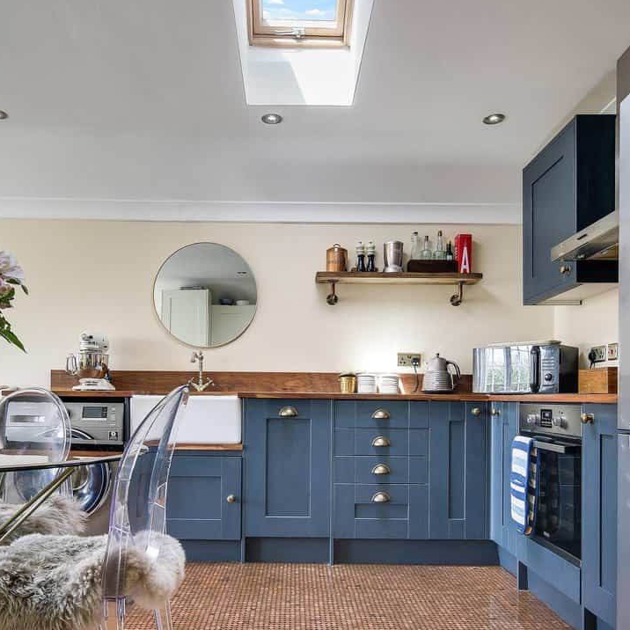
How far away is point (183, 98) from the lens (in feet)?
10.7

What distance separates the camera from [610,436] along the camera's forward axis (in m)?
2.40

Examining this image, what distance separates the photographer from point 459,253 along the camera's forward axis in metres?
4.53

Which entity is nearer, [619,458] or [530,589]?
[619,458]

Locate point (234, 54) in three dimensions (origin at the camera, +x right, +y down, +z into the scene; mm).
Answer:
(-325, -1052, 2841)

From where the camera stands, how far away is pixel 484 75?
118 inches

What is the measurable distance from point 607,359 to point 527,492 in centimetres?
99

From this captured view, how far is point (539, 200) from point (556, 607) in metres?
1.81

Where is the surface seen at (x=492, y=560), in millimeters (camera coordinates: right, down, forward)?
(961, 1329, 3908)

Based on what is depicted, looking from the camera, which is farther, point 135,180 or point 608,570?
point 135,180

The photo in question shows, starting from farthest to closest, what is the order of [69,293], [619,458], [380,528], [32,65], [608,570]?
[69,293], [380,528], [32,65], [608,570], [619,458]

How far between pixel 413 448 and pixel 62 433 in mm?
2071

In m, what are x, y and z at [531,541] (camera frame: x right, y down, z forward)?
(0.93, 0.97, 3.09)

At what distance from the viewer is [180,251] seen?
4612mm

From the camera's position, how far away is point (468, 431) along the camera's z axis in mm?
3903

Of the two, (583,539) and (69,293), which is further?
(69,293)

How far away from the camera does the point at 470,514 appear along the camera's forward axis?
386 centimetres

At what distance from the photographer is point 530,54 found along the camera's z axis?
2.80 metres

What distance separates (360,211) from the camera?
4.63m

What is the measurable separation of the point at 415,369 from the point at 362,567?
1.32 m

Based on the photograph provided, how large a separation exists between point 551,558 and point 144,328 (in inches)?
110

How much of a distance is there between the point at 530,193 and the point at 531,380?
0.96 meters

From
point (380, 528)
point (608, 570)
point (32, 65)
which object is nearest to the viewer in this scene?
point (608, 570)
